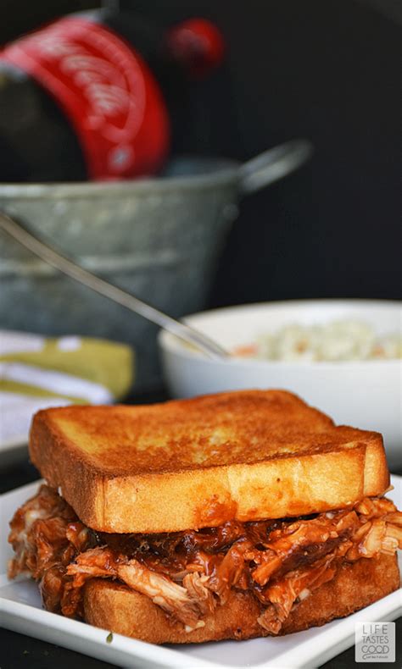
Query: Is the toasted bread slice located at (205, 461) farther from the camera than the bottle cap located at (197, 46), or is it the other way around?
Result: bottle cap
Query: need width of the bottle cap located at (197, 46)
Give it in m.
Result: 0.031
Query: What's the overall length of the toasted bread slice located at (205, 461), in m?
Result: 0.112
